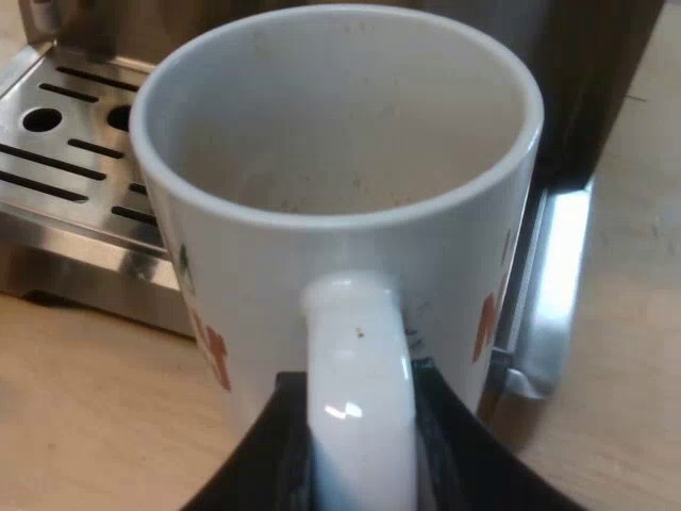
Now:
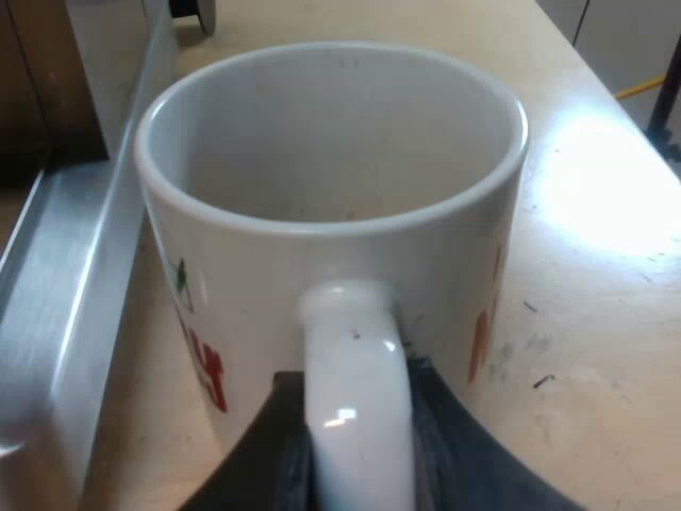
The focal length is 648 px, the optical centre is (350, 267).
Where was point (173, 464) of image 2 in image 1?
[568, 423]
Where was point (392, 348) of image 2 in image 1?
moved
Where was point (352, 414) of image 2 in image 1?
moved
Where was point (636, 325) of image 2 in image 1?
out of view
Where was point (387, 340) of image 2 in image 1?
moved
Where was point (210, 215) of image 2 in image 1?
moved
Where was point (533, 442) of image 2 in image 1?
out of view
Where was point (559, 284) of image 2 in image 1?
out of view
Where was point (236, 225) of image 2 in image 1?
moved
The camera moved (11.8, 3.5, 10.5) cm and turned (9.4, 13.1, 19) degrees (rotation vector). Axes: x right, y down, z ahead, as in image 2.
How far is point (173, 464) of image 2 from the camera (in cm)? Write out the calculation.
Match in image 1: (568, 423)
Lens distortion: small
Corrected for the turn = (568, 423) rotated by (-9.4, -13.1, -19) degrees = (475, 471)
Shift in x = 475 - 173 = 302 px
Pixels from centre = 475 - 350 = 125 px
Depth = (focal length · move right - pixels from centre · move ahead) / shift = (648 · 11.8 - 125 · 10.5) / 302 = (7646.4 - 1312.5) / 302 = 6333.9 / 302 = 21.0 cm
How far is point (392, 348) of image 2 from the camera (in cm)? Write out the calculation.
Match in image 1: it moved, so can't triangulate
Estimated depth ≈ 10.3 cm
